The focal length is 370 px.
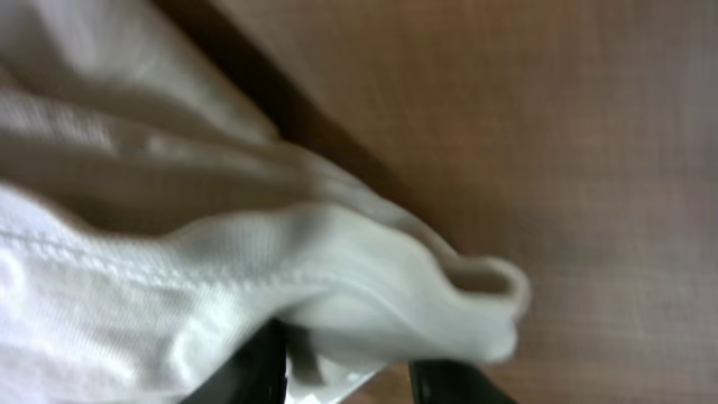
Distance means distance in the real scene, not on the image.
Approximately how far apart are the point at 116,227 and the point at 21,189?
2.4 cm

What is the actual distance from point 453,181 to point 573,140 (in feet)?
0.084

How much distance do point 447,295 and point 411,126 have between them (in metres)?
0.037

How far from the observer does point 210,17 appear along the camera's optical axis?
3.17 inches

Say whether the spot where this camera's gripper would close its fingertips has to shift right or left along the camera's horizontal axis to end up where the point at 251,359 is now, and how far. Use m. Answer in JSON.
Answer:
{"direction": "left", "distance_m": 0.019}

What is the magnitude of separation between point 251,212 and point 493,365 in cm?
7.3

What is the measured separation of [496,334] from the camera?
0.249ft

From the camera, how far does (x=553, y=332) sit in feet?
0.293

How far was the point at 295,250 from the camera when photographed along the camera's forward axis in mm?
77

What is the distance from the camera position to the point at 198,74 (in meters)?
0.078

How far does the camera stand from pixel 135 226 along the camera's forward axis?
0.082 metres

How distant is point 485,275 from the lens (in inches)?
3.20

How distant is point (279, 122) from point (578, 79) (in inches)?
2.51

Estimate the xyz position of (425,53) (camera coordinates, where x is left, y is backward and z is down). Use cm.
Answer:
(-1.5, -7.5, -3.1)

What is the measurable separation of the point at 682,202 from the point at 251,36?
0.324 ft

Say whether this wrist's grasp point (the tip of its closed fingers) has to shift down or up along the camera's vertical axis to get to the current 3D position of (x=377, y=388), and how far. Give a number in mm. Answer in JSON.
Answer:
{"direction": "down", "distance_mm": 21}

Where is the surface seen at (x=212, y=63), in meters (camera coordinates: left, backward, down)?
(0.033, -0.083, -0.031)

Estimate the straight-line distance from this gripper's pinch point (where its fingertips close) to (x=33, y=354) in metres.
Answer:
0.100

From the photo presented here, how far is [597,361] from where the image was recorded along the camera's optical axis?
9.0 cm

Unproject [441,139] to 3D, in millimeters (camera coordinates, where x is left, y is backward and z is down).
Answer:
(-19, -80, -13)

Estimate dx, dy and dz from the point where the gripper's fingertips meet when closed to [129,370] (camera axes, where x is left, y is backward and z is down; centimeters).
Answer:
(6.3, -0.6, 1.3)

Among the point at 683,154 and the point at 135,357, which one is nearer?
the point at 683,154

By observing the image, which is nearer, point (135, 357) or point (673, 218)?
point (673, 218)

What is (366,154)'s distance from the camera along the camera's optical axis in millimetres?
84
